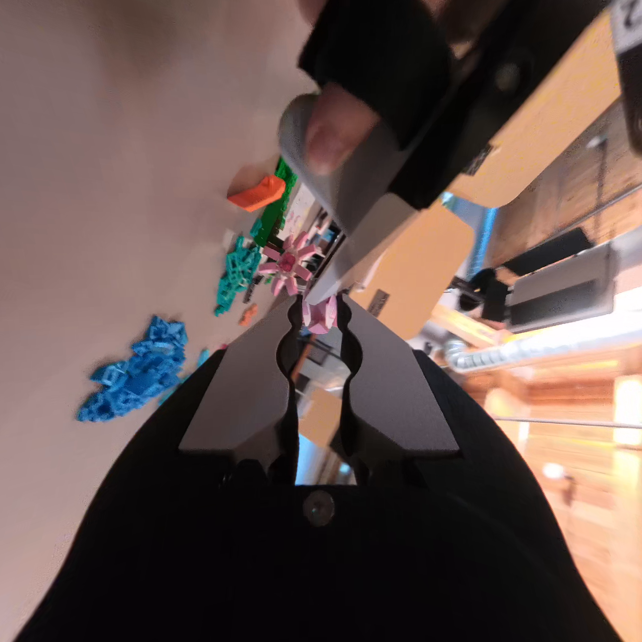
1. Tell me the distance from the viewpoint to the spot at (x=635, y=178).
About 3.22 m.
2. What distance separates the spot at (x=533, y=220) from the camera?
About 4.21 m.
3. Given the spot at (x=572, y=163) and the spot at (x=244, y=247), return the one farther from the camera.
The spot at (x=572, y=163).
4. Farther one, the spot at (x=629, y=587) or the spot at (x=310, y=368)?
The spot at (x=310, y=368).
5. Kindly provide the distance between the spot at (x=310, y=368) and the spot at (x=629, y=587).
About 2.57 m.
